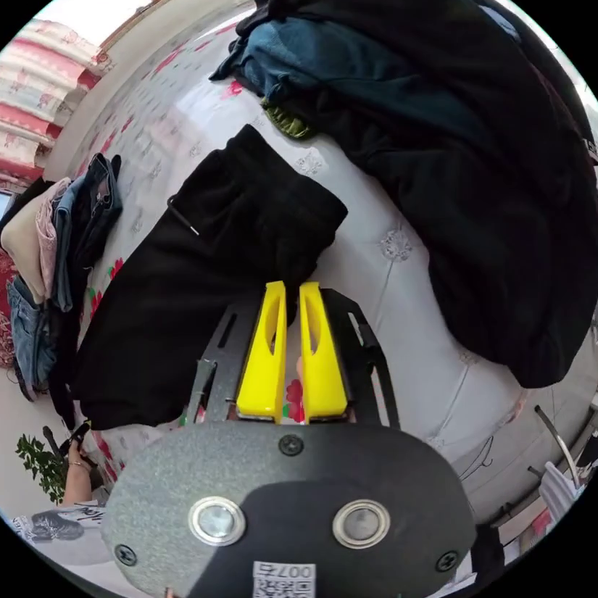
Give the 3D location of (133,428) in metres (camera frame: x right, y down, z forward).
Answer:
(-0.468, 0.384, 0.394)

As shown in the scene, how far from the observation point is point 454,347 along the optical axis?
0.206m

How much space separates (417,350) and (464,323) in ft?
0.217

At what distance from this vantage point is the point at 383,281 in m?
0.235

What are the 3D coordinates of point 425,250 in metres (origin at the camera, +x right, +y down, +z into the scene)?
(0.156, -0.057, 0.219)

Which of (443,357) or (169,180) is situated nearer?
(443,357)

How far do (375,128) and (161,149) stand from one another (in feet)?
1.783

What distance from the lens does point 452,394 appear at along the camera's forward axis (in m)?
0.203

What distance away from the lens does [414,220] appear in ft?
0.582

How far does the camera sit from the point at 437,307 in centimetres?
21.4

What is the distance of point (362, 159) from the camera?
19.9cm

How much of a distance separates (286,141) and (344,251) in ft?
0.709

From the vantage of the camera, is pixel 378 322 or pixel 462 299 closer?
pixel 462 299

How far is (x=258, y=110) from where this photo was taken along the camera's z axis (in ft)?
0.965

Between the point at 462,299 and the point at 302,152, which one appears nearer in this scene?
the point at 462,299

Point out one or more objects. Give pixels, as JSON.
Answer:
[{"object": "pants", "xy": [180, 280]}]

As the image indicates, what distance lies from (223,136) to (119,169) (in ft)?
1.703

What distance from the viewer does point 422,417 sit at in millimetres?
214
